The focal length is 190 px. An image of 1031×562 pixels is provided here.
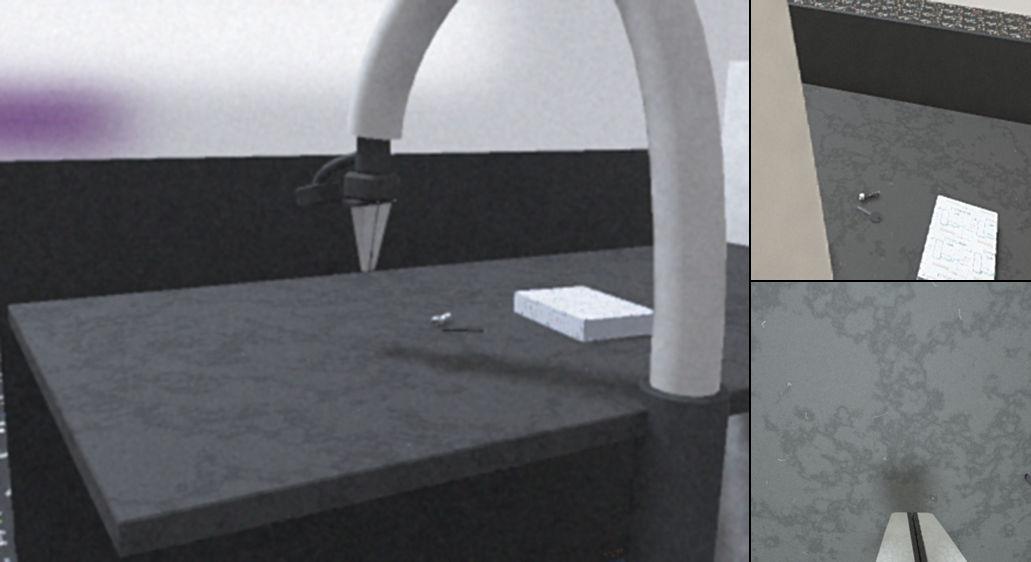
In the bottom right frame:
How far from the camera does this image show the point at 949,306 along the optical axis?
6.23 inches

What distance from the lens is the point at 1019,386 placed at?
17.6cm

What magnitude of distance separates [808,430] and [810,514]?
95 millimetres

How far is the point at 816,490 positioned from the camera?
0.197 meters

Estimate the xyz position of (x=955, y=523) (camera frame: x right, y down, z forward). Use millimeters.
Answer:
(69, 110, 211)

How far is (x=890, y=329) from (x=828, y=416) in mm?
94

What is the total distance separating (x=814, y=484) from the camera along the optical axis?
0.642 feet

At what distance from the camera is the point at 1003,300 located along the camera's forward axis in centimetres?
15.8

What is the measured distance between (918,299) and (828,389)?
0.350 feet

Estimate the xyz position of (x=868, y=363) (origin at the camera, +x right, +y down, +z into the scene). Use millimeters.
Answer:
(-19, -51, 167)

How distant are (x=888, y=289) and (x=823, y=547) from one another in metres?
0.266

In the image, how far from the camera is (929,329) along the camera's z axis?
16.2 cm

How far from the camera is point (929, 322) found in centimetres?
16.1

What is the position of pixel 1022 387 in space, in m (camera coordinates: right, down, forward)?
(0.117, -0.031, 0.176)

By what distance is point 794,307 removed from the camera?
0.508ft

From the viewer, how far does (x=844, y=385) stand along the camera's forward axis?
0.172 metres

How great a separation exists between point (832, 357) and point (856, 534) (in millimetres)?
187
